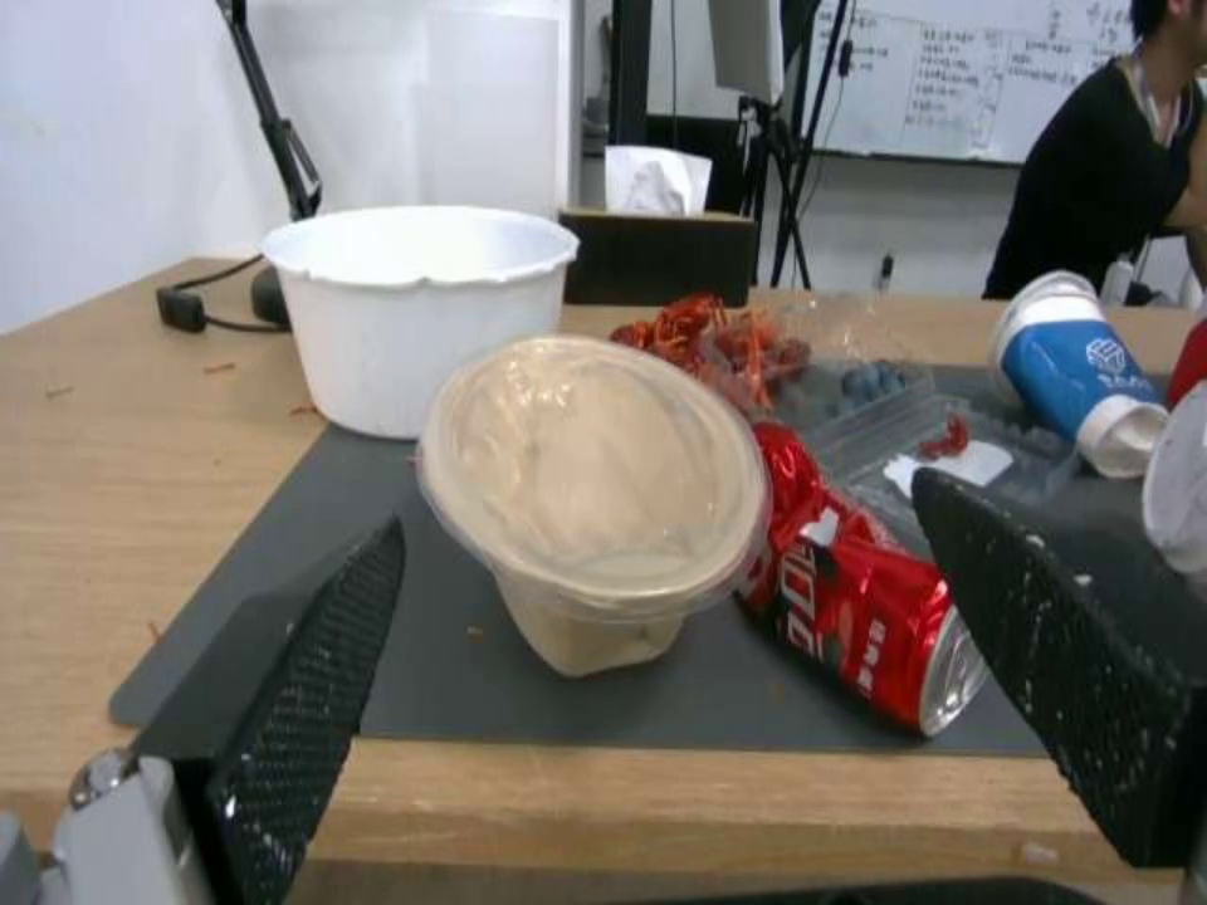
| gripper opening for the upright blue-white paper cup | 8 cm |
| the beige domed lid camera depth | 29 cm |
